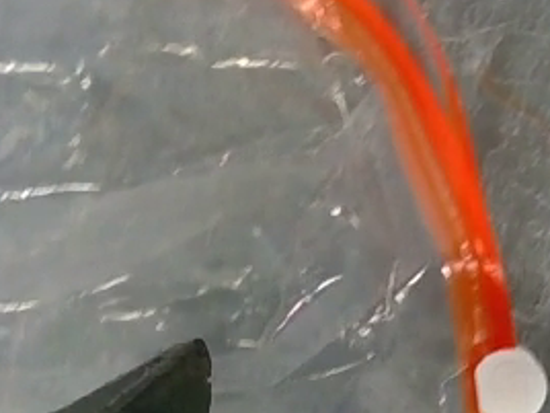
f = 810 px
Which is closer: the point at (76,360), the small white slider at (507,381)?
The small white slider at (507,381) is closest.
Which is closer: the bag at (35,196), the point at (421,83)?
The point at (421,83) is closest.
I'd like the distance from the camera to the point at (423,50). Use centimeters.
18.4 centimeters.
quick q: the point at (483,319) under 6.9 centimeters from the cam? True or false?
false
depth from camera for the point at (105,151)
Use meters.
Close to 0.201 meters.
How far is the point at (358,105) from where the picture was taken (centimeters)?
It's 18.7 centimeters away.
